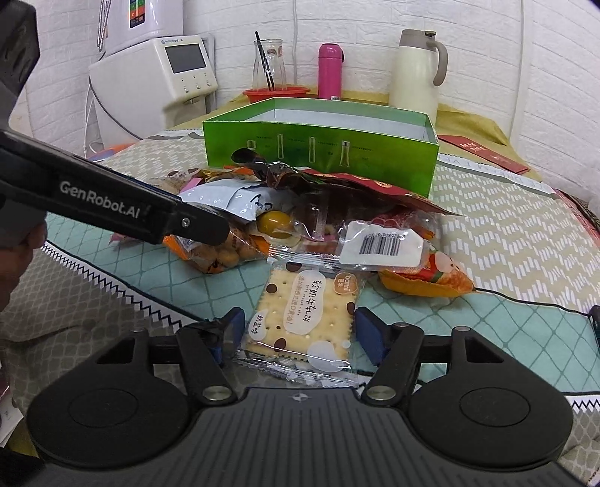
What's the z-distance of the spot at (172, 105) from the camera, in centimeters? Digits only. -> 67.2
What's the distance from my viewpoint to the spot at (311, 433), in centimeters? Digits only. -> 4.4
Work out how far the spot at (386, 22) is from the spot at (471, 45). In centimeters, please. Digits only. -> 24.4
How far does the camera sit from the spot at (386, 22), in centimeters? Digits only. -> 55.5
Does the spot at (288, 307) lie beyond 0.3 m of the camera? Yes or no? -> No
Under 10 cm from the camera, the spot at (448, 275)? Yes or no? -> No
